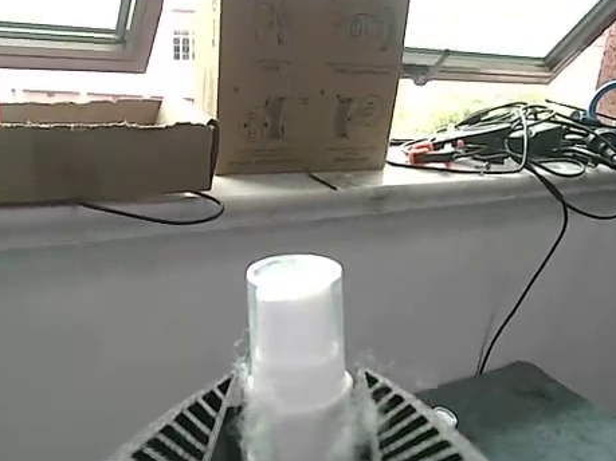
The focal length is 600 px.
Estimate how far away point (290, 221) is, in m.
0.54
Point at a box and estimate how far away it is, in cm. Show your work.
Pixel: (297, 47)
Edges: (196, 72), (400, 72)
Apparent size = 400 − 196 = 204 px
True size ≈ 19.7 cm
Distance = focal length × true size ÷ apparent size = 600 × 19.7 ÷ 204 = 57.9 cm
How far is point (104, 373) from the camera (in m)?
0.50
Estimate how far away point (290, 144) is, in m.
0.57
